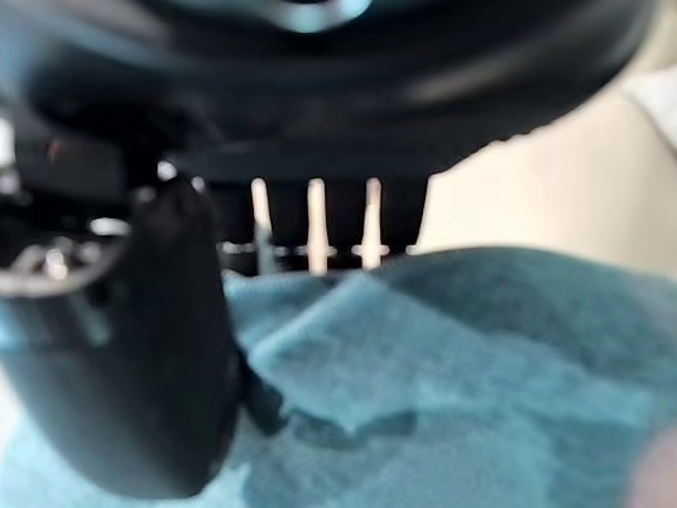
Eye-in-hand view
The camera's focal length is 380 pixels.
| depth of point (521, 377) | 89 millimetres |
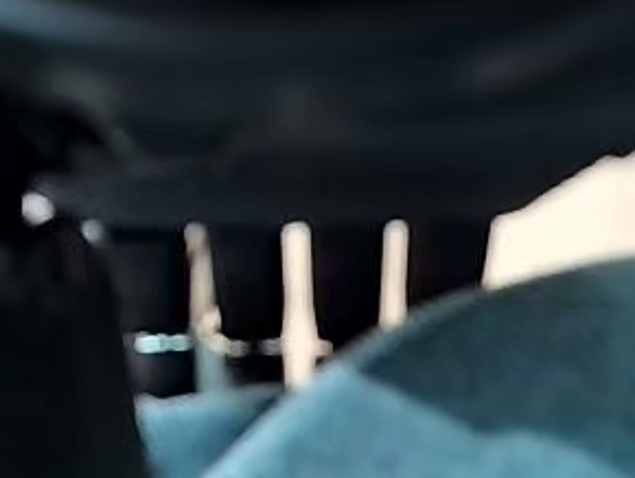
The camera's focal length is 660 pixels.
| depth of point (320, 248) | 117 millimetres |
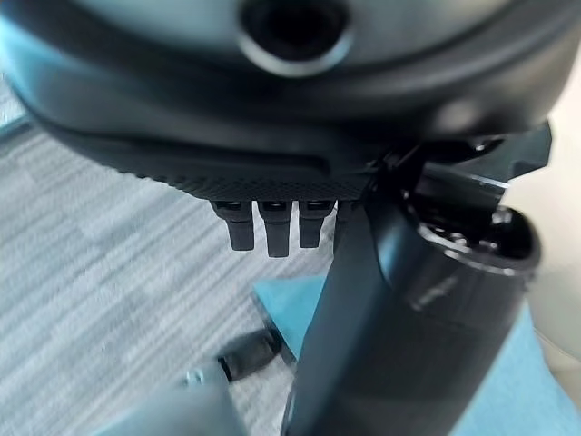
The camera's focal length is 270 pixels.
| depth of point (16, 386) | 504 millimetres |
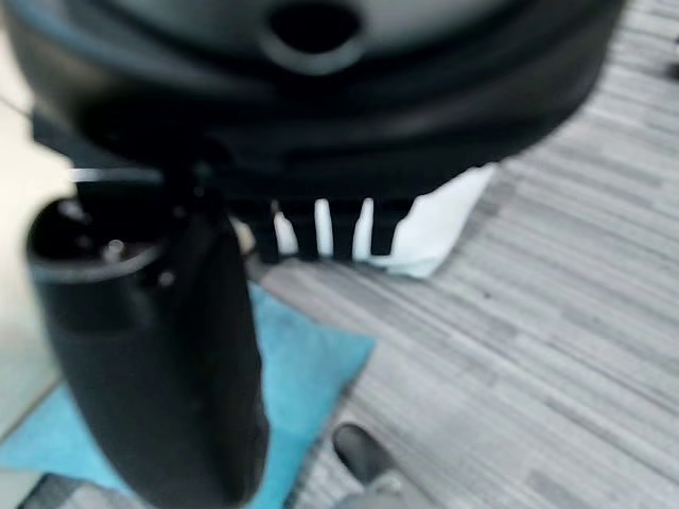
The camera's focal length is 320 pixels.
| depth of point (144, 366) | 62 millimetres |
